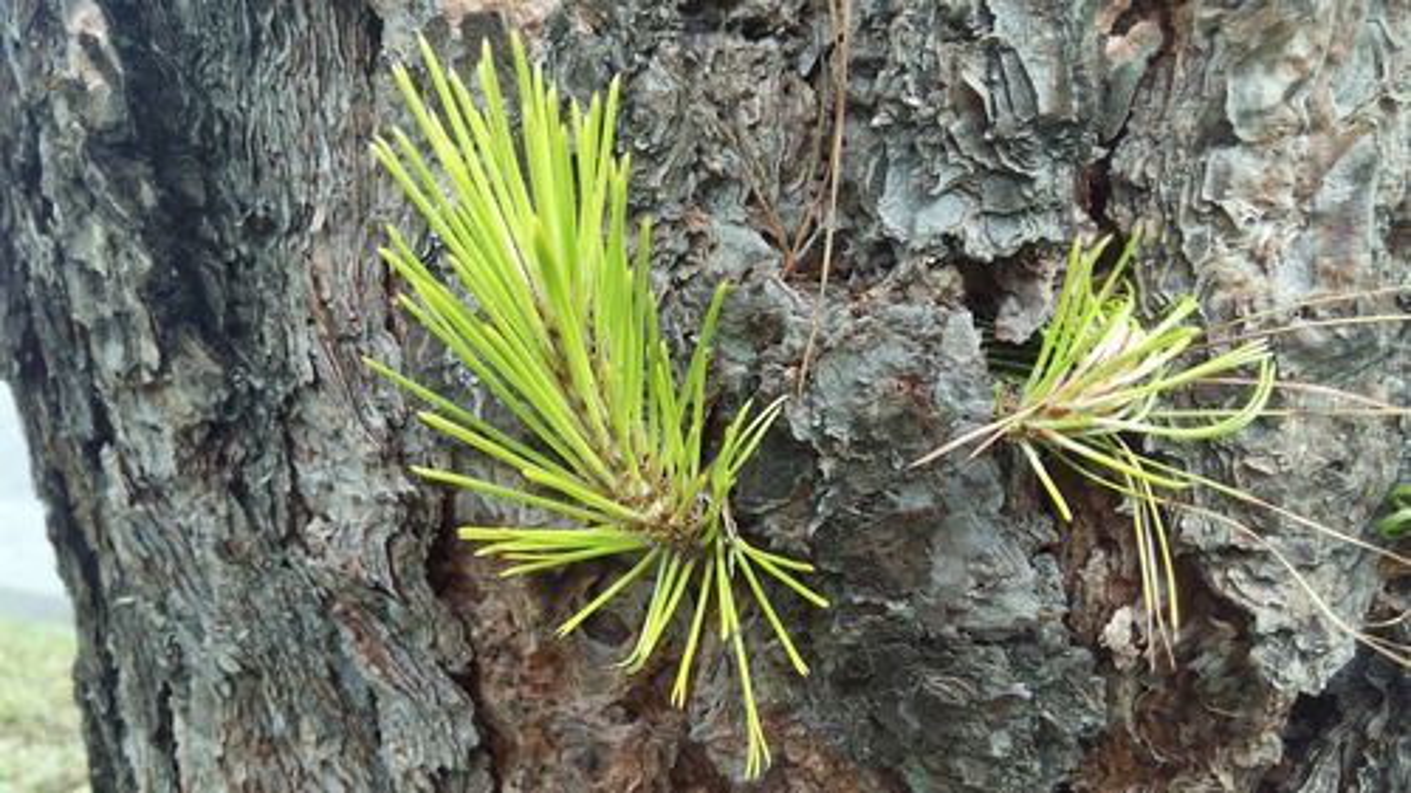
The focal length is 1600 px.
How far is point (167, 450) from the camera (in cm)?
51.2
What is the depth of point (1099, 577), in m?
0.451
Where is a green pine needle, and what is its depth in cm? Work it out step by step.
Location: (574, 362)
Edge pixels: (427, 46), (760, 769)
Size in pixels = √((760 - 427)² + (769 - 46)²) = 796 px
Physical size ≈ 19.0 cm
Depth = focal length × physical size / size in pixels = 1600 × 19.0 / 796 = 38.2 cm
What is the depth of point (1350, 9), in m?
0.443
